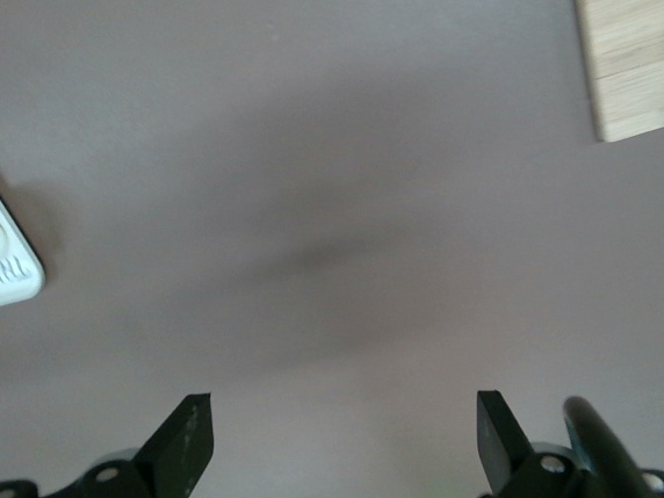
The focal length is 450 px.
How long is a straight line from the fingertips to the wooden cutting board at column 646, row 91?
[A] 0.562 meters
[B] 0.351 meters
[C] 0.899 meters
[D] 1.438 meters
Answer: [B]
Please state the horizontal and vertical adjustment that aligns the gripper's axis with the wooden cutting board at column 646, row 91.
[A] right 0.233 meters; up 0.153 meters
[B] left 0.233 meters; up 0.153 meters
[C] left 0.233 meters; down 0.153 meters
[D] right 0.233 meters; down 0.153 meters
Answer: [A]
